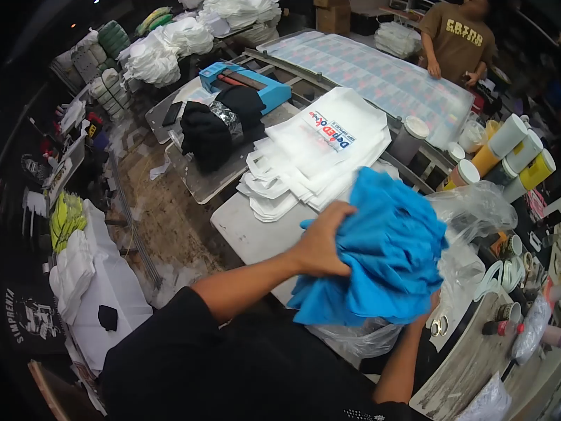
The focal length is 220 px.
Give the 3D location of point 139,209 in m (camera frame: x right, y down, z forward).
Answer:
(-1.387, -0.003, 1.780)

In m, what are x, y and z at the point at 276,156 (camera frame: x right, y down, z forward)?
(-0.017, -0.187, 0.742)

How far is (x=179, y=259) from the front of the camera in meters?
1.544

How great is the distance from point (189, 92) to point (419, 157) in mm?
1621

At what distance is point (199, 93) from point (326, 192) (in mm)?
895

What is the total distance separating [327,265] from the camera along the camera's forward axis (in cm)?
29.2

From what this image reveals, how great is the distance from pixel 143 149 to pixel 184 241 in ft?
4.950

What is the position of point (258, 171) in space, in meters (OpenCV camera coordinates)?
(-0.074, -0.129, 0.711)

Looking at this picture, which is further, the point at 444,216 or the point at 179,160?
the point at 179,160

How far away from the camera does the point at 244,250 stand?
2.127 feet

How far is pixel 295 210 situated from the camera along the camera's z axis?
2.192 ft

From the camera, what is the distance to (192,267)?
150.8cm

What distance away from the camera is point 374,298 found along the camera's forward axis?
25.4 cm

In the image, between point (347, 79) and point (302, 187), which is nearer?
point (302, 187)

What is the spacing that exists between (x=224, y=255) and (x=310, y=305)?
129.5 centimetres

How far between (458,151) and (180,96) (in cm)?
148.5

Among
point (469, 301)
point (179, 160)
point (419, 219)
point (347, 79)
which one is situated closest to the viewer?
point (419, 219)

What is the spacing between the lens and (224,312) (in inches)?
11.63

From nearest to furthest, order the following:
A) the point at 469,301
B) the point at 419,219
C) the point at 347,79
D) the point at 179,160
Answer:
the point at 419,219 → the point at 469,301 → the point at 179,160 → the point at 347,79

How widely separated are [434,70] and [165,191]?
2326 mm

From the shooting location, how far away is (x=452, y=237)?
0.517 m

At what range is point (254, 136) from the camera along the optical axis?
759mm
